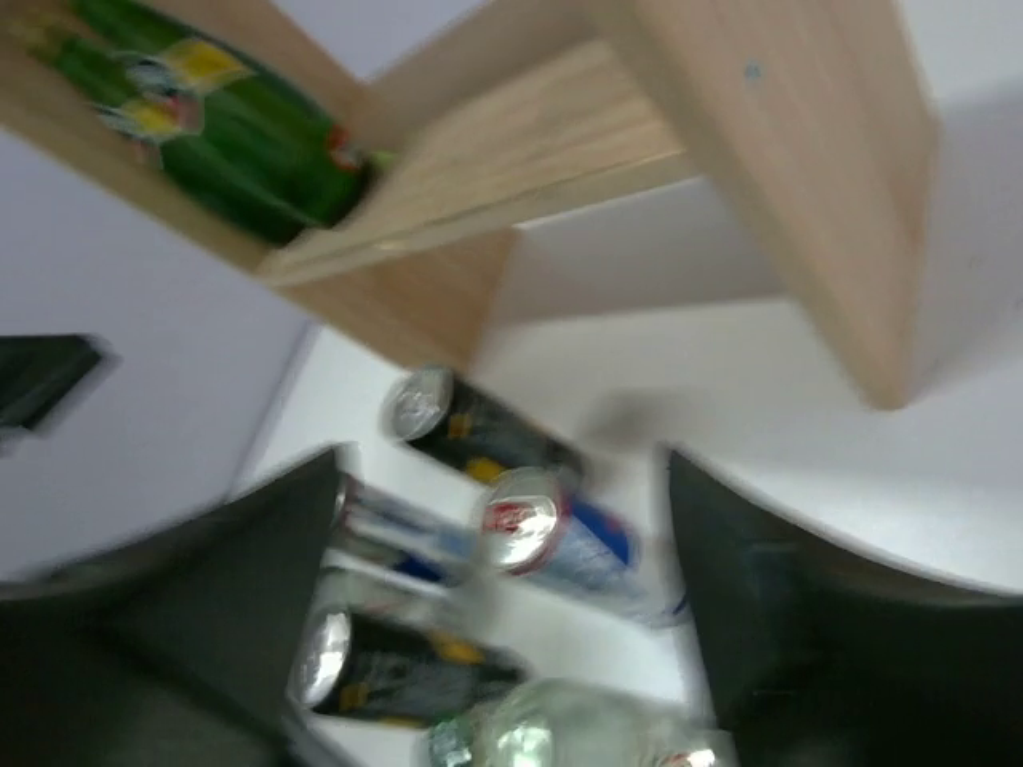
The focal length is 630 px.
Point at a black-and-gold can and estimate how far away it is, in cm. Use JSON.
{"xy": [363, 667], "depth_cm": 32.6}
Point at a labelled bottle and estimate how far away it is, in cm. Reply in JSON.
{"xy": [278, 139], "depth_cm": 35.9}
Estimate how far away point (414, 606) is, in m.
0.43
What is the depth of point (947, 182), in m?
0.37
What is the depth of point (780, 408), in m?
0.38
